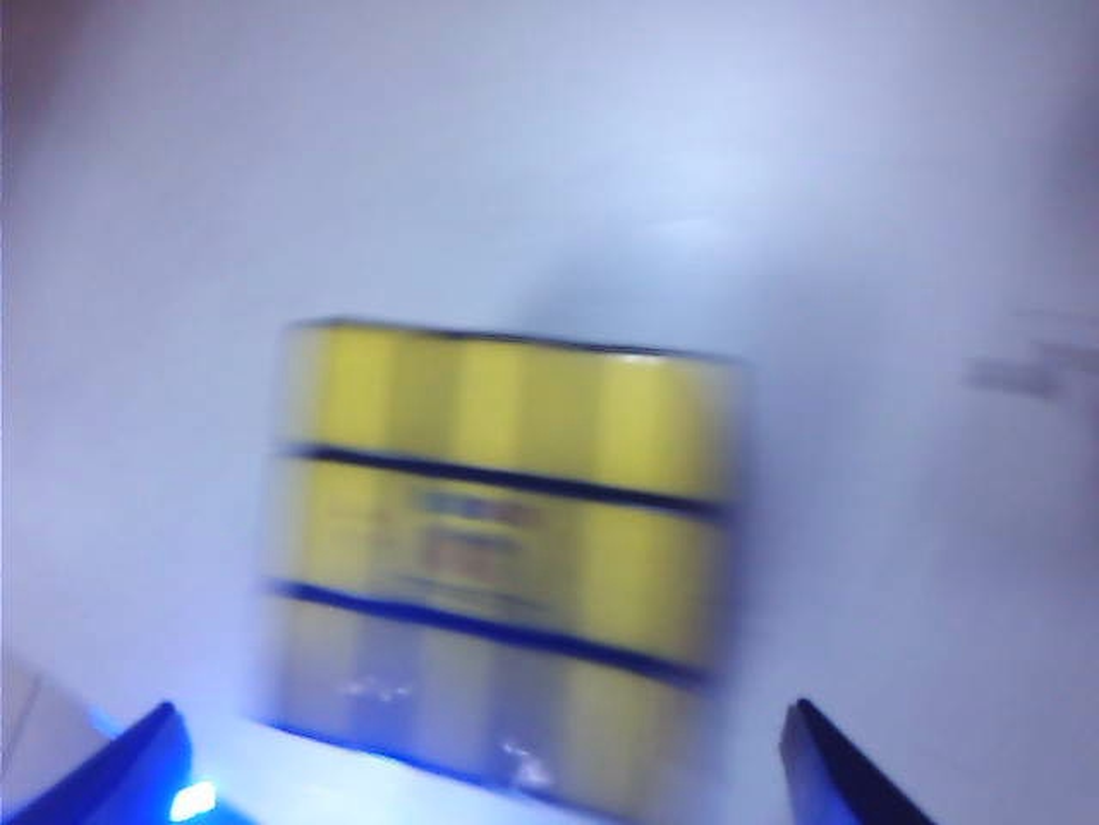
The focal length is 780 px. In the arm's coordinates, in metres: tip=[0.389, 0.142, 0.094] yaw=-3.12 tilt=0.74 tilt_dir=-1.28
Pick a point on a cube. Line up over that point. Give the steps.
Cube: pixel (498, 569)
Where the gripper would land: (501, 704)
Gap right in the image: about -0.001 m
Gap up in the image: about 0.017 m
Image right, in the arm's axes = (cos(yaw), sin(yaw)) = (cos(-3.12), sin(-3.12)) = (-1.000, -0.022)
Image up, in the arm's axes = (-sin(yaw), cos(yaw)) = (0.022, -1.000)
Move = gap right * image right + gap up * image up = -0.001 * (-1.000, -0.022) + 0.017 * (0.022, -1.000) = (0.001, -0.017) m
Target = tip + move = (0.389, 0.142) + (0.001, -0.017) = (0.390, 0.125) m
Length of the move = sqrt(0.001^2 + (-0.017)^2) = 0.017 m
Lined up before moving (within 0.02 m)? 0.017 < 0.02, so yes
